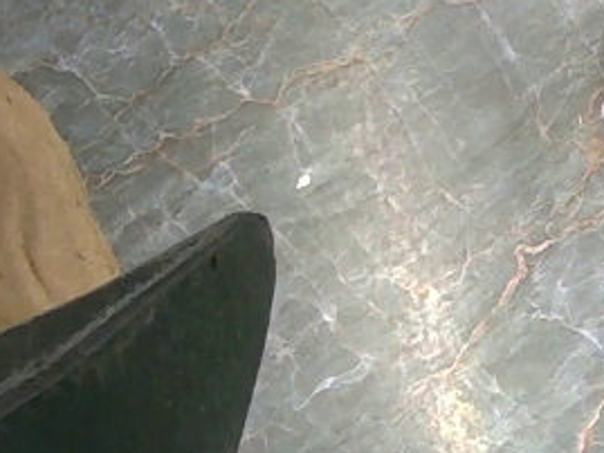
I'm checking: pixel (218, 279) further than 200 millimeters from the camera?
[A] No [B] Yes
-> [A] No
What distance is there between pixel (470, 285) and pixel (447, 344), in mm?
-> 21 millimeters.
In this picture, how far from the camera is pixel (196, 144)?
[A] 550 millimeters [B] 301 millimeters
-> [B] 301 millimeters
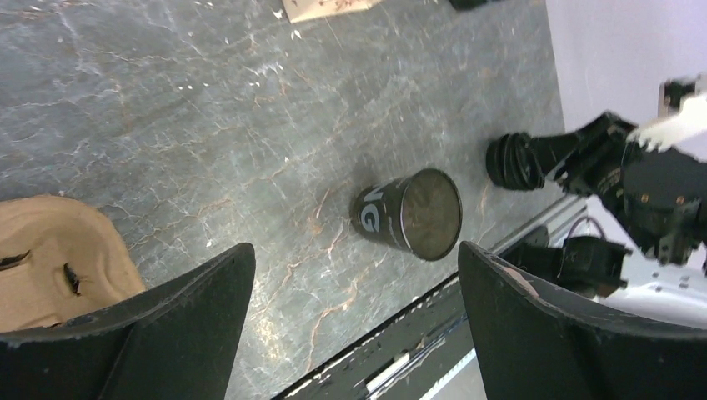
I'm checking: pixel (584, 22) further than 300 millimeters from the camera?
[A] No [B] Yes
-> [B] Yes
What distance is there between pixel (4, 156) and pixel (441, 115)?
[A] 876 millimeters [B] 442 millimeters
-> [B] 442 millimeters
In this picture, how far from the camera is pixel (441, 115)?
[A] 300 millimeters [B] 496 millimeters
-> [B] 496 millimeters
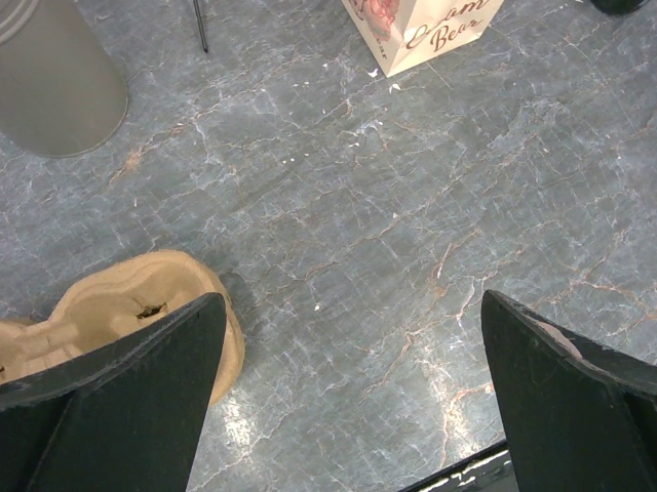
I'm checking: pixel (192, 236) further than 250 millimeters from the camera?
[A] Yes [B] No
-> [A] Yes
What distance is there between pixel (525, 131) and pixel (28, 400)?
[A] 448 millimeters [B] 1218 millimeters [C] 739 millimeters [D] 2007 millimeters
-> [A] 448 millimeters
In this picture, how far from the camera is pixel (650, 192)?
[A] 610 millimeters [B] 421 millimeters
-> [B] 421 millimeters
